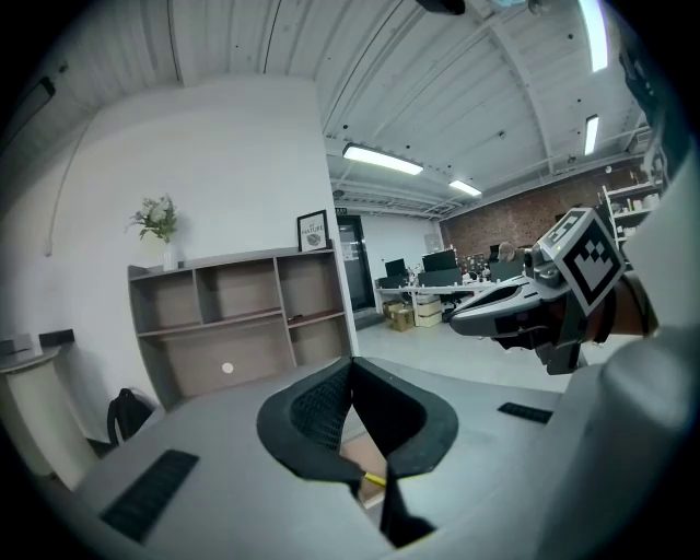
Would you say the spot at pixel x=354, y=254 or the spot at pixel x=277, y=154 is farther from the camera?
A: the spot at pixel x=354, y=254
B: the spot at pixel x=277, y=154
=> A
For this image, determine the depth of the spot at pixel x=446, y=232.
A: 774 cm
B: 509 cm
C: 1177 cm
=> B
depth of the spot at pixel x=398, y=165
A: 136 cm
B: 193 cm
C: 272 cm
=> B
Q: distance between the spot at pixel x=446, y=232 and the spot at pixel x=398, y=263?
A: 743 cm
B: 473 cm
C: 1168 cm
D: 301 cm
=> D
Is the spot at pixel x=406, y=310 out past 100 cm from the camera?
A: Yes
B: No
=> A
Find the depth of the spot at pixel x=370, y=305.
A: 415 cm
B: 241 cm
=> A
